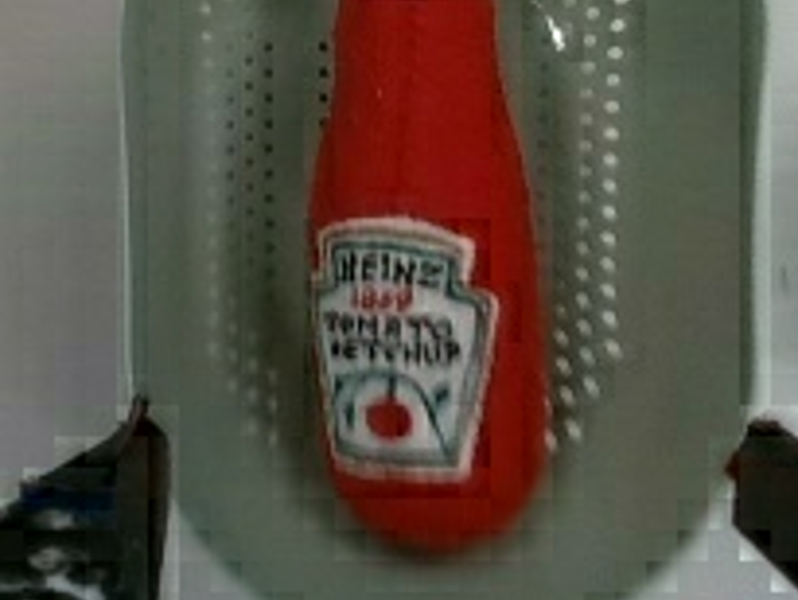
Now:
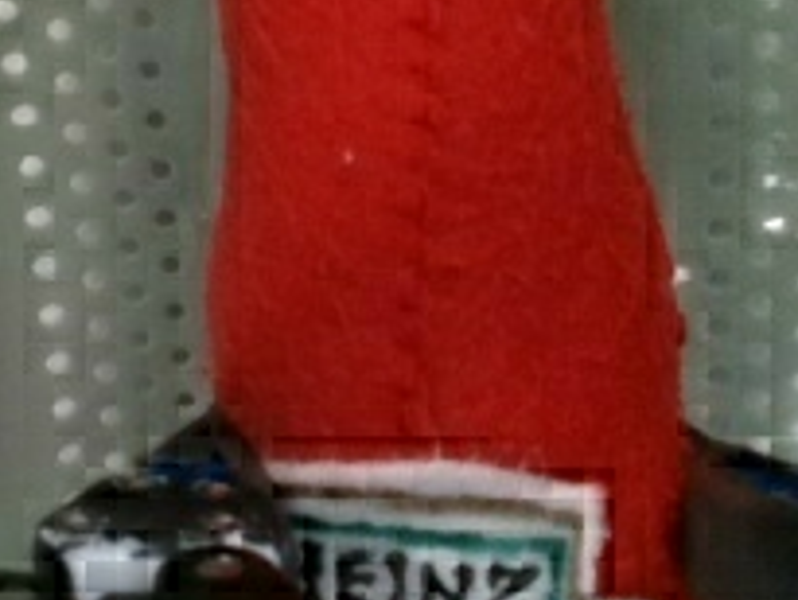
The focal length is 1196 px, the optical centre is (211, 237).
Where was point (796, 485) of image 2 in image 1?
on the gripper
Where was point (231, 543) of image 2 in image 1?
on the gripper
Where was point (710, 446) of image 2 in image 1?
on the gripper
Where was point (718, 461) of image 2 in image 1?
on the gripper
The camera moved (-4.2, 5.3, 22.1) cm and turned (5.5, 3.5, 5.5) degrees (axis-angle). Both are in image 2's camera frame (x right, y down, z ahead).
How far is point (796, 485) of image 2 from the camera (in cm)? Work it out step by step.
Match in image 1: it moves with the camera, so can't triangulate
Depth ≈ 13.5 cm
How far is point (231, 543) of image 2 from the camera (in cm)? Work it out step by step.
Match in image 1: it moves with the camera, so can't triangulate
Depth ≈ 11.5 cm
